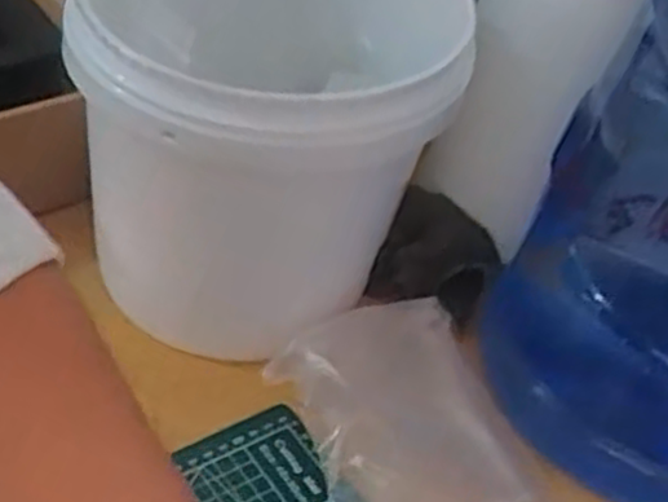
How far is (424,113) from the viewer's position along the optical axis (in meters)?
0.44

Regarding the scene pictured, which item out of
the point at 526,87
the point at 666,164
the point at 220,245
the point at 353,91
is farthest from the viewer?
the point at 526,87

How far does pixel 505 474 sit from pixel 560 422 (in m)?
0.07

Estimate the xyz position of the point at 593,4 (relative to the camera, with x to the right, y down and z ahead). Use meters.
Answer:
(0.129, -0.125, 0.526)

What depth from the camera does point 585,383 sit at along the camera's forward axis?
534mm

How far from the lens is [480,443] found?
48.7 centimetres

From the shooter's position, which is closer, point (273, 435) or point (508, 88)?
point (273, 435)

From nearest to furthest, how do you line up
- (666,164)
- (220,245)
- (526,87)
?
(220,245)
(666,164)
(526,87)

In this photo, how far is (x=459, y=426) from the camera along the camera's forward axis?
19.09 inches

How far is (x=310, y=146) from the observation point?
41.5 centimetres

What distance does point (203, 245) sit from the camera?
1.567 feet

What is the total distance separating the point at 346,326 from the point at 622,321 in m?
0.14

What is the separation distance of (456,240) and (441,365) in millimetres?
103

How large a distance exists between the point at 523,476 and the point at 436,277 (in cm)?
14.6

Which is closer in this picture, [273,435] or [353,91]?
[353,91]

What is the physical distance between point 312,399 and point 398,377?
47 millimetres

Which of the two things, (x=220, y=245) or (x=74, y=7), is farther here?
(x=220, y=245)

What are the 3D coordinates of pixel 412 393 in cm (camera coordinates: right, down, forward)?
(3.9, 7.5, 48.3)

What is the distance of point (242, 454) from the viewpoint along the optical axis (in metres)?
0.48

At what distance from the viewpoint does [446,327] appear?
523 mm

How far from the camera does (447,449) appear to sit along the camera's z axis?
1.562ft

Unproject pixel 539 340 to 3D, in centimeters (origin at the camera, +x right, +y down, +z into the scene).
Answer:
(11.3, 5.3, 54.9)

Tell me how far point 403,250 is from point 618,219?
0.12 metres
